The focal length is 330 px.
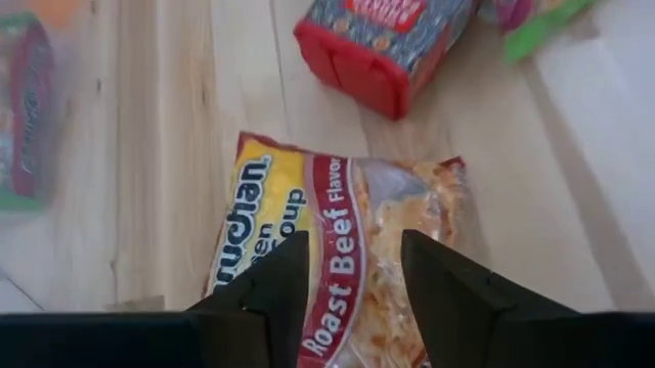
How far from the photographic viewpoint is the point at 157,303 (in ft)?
0.626

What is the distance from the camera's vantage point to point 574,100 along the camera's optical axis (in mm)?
174

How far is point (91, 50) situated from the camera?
0.258 meters

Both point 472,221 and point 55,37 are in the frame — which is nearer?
point 472,221

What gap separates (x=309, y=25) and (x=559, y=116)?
139 millimetres

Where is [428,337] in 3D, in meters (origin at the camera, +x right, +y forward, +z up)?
(0.026, 0.085, -0.039)

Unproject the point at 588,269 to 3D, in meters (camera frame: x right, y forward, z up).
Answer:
(0.121, 0.152, -0.038)

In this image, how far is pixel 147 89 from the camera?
0.773 feet

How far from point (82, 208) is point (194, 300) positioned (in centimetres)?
10.7

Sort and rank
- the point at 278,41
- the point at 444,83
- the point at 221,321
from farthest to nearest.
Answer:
1. the point at 278,41
2. the point at 444,83
3. the point at 221,321

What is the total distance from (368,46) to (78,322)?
0.152 m

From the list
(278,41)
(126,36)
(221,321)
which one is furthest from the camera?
(126,36)

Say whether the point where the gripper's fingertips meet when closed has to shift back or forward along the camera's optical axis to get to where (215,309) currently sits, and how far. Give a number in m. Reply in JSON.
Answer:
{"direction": "back", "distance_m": 0.052}

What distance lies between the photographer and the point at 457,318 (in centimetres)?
7.0

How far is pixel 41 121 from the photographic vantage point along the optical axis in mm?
224

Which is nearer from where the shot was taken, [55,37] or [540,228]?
[540,228]

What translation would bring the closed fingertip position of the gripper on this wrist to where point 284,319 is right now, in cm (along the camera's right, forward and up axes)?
(-2.0, -4.1, -0.8)

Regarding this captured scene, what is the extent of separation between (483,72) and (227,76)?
0.162 meters

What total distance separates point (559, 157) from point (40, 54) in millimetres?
336

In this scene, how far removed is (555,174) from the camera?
0.545 feet

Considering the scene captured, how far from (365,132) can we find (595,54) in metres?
0.131

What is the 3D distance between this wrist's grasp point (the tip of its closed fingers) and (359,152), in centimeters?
9.0

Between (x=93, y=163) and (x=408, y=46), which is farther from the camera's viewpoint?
(x=93, y=163)

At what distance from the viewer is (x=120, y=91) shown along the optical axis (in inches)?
9.47

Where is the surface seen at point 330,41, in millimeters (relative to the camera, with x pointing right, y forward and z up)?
(0, 160, 71)

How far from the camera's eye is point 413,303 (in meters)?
0.094

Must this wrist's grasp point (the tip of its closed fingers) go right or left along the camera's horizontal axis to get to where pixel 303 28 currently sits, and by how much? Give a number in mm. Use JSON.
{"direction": "left", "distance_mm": 23}
